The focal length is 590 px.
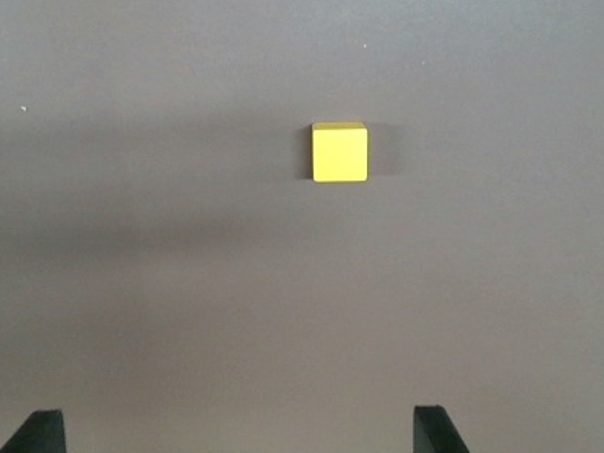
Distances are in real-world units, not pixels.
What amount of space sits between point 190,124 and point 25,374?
14.18 inches

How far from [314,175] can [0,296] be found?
0.38 meters

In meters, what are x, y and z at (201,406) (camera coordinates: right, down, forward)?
(-0.119, 0.209, 0.695)

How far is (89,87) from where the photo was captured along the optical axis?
58.0 centimetres

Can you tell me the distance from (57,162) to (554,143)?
506mm

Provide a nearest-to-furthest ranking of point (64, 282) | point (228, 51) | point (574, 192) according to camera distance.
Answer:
point (228, 51) → point (574, 192) → point (64, 282)

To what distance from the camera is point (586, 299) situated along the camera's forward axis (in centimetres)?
64.5

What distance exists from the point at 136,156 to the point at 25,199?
13.3cm

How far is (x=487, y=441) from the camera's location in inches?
27.73

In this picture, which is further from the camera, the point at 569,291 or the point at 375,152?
the point at 569,291

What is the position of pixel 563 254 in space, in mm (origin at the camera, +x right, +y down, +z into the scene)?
(273, 29, 630)

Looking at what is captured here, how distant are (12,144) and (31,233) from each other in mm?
98

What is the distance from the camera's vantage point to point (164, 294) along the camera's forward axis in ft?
2.13

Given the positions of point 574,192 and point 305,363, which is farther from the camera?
point 305,363

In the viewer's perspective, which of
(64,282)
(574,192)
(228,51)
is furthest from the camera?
(64,282)

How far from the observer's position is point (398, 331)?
0.66 meters

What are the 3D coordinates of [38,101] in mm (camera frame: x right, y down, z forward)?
(-267, -127, 584)

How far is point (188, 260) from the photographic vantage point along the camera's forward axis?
0.64 metres

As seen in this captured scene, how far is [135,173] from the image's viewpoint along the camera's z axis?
1.993ft

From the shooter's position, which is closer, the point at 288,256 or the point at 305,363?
the point at 288,256

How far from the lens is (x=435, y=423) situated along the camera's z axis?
13.8 cm

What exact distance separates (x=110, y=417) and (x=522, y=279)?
0.49m

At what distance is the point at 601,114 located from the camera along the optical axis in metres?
0.58
